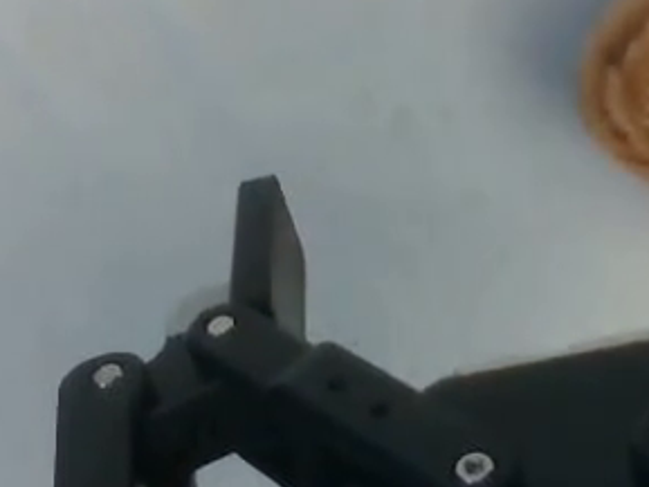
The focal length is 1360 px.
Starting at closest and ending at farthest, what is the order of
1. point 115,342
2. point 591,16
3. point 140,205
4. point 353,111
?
point 591,16, point 353,111, point 140,205, point 115,342

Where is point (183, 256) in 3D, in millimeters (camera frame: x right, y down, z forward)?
(-52, 5, 505)

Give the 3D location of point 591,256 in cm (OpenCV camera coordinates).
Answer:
(9.6, 0.5, 48.8)

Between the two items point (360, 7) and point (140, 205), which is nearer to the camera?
point (360, 7)

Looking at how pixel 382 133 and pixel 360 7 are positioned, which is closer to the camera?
pixel 360 7

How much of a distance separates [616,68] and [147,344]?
24.3cm

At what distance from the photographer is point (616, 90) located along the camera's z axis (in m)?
0.36

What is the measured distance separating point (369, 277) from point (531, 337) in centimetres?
6.7

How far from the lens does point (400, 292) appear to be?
0.51m

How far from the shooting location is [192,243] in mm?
500

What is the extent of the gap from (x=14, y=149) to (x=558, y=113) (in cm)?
18.7

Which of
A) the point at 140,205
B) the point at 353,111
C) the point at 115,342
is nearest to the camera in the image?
the point at 353,111

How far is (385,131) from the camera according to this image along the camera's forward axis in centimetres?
46.1

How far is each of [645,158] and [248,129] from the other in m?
0.14

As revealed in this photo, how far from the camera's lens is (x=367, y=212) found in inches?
19.06

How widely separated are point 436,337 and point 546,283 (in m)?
0.05

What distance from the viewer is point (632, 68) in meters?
0.36

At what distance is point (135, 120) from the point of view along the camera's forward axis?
0.47m

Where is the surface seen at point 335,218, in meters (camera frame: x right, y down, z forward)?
(0.004, -0.009, 0.487)

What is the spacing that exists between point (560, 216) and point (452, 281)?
0.05 meters

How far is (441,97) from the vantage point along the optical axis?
451mm

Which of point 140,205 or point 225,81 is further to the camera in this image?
point 140,205

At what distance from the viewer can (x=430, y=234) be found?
48.8 cm
